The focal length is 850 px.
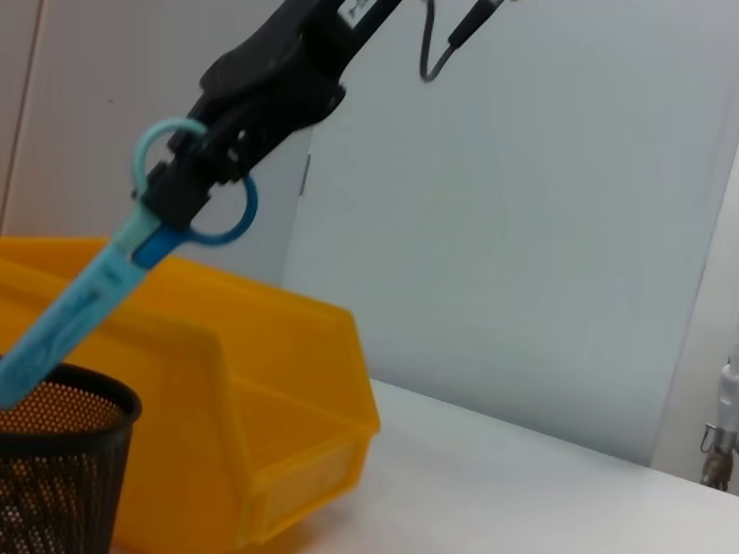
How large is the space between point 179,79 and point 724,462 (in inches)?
78.93

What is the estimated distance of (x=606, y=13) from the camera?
0.778m

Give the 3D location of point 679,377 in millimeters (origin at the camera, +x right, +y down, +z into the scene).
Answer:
(855, 276, 2362)

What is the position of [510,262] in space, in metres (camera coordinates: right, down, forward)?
(0.135, -0.014, 0.817)

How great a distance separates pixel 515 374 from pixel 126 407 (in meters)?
0.541

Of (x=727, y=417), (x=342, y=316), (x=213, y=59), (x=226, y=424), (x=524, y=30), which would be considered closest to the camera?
(x=226, y=424)

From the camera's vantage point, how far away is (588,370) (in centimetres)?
79.3

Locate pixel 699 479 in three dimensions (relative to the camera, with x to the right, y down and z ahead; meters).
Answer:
(0.895, 0.549, 2.334)

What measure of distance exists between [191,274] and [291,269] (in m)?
0.358

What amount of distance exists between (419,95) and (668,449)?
6.027ft

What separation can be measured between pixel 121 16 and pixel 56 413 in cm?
32.3

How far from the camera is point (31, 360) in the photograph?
335 millimetres

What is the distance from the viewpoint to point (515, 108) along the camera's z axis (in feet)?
2.660

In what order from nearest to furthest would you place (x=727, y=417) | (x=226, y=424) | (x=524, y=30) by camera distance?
(x=226, y=424), (x=524, y=30), (x=727, y=417)

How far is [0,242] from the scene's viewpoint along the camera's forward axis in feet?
1.610

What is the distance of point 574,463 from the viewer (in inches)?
28.46

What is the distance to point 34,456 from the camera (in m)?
0.278

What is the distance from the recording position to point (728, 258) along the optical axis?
2.303 m

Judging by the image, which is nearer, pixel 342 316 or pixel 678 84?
pixel 342 316

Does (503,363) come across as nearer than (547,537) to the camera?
No

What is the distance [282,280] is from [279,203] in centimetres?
9.1

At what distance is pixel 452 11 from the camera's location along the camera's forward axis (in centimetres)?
82.9
